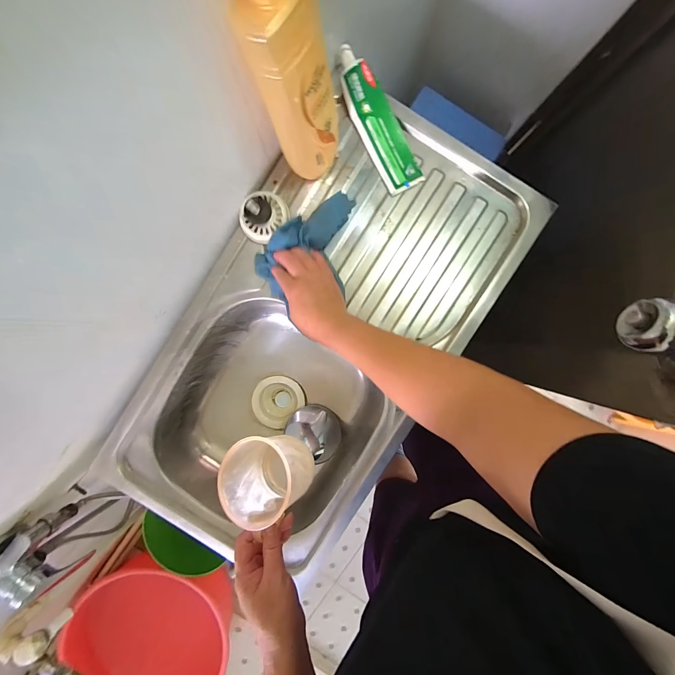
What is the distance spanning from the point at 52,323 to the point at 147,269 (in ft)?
0.392

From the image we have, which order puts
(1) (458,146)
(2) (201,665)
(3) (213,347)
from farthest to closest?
(2) (201,665)
(3) (213,347)
(1) (458,146)

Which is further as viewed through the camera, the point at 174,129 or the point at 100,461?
the point at 100,461

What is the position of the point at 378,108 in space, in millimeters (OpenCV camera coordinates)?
(61, -339, 425)

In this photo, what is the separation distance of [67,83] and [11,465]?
16.43 inches

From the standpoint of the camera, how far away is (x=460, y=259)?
45.1 cm

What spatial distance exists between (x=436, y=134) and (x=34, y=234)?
51.6 cm

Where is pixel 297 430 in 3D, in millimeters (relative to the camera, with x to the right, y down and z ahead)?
(-79, 181, 560)

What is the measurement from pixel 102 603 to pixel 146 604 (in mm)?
202

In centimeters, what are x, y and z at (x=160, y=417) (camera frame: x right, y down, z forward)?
(-28.9, 13.1, 46.8)

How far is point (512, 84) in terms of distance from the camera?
661mm

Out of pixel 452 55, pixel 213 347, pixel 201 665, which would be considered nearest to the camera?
pixel 213 347

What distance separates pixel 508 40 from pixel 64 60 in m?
0.804

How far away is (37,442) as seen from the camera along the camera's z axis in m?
0.359

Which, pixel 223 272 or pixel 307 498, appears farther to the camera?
pixel 307 498

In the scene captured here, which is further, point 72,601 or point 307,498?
point 72,601

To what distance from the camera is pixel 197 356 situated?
479 millimetres

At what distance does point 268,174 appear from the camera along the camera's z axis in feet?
1.419

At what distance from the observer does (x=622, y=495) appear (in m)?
0.197

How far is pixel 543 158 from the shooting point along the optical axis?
2.272 ft

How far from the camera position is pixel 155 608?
1223 millimetres

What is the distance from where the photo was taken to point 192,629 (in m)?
1.339

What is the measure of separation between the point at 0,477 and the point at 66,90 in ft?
1.393
